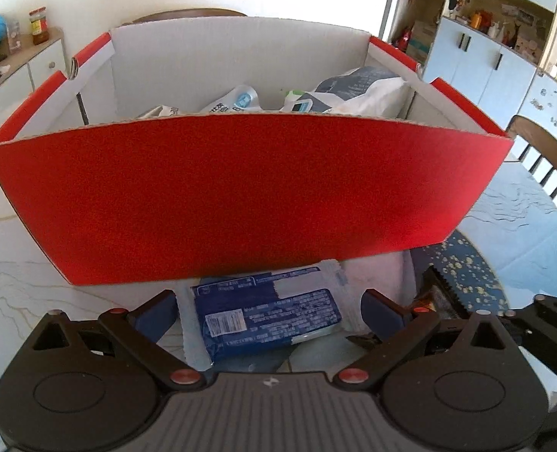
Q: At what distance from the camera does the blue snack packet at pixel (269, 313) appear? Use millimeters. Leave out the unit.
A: 142
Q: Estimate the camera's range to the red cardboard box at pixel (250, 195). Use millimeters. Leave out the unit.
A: 115
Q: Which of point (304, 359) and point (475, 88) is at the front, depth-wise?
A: point (304, 359)
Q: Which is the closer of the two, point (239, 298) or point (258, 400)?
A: point (258, 400)
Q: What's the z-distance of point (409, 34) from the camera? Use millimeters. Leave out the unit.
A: 2031
